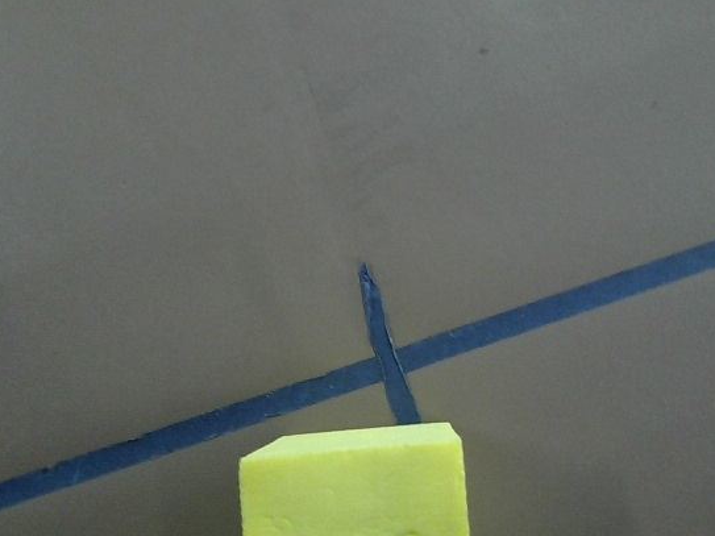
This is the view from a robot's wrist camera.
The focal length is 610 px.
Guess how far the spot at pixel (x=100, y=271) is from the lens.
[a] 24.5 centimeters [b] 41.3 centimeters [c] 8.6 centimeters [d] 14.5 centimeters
a
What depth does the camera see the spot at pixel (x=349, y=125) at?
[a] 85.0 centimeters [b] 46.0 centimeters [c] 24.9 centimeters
c
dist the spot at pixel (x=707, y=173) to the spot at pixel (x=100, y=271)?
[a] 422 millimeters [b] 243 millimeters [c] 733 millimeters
b
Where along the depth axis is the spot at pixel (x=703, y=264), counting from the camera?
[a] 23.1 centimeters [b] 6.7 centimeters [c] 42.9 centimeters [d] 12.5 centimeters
a
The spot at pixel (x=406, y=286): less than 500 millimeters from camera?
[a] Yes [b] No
a
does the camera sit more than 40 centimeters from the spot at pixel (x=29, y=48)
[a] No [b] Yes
a
